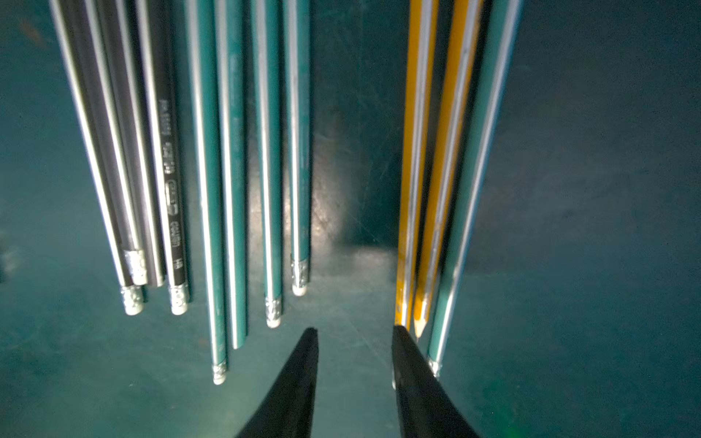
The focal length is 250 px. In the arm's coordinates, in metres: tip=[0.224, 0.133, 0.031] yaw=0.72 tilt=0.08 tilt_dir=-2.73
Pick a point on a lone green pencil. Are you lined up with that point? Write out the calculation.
Lone green pencil: at (479, 152)
Where the gripper would land: (364, 301)
Error right in the picture ≈ 0.037 m
Error up in the picture ≈ 0.068 m
Picture right, in the arm's axes = (cos(yaw), sin(yaw)) = (cos(0.72), sin(0.72)) = (0.752, 0.659)
Picture up, in the arm's axes = (-sin(yaw), cos(yaw)) = (-0.659, 0.752)
Move = error right · picture right + error up · picture up = 0.037 · (0.752, 0.659) + 0.068 · (-0.659, 0.752) = (-0.017, 0.076) m
New position = tip + move = (0.224, 0.133) + (-0.017, 0.076) = (0.207, 0.209) m
Distance to move = √((-0.017)² + 0.076²) = 0.078 m
Lined up (within 0.02 m)? 0.078 ≥ 0.02, so no
